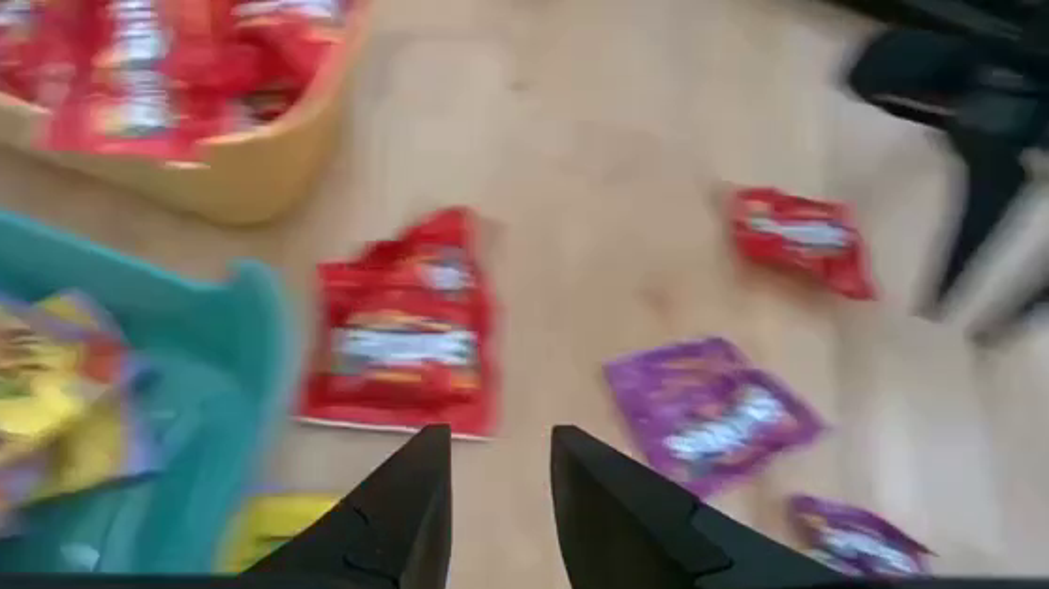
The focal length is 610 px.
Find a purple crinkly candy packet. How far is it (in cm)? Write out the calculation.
Location: (858, 544)
Endpoints: (794, 524), (928, 562)
Size in pixels = sqrt((928 - 794)**2 + (562 - 524)**2) = 139 px
Real size ~ 6.1 cm
Distance = focal length * real size / size in pixels = 610 * 6.1 / 139 = 26.8 cm
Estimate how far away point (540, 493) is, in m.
0.26
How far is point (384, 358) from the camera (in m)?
0.25
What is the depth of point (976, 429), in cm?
32.1
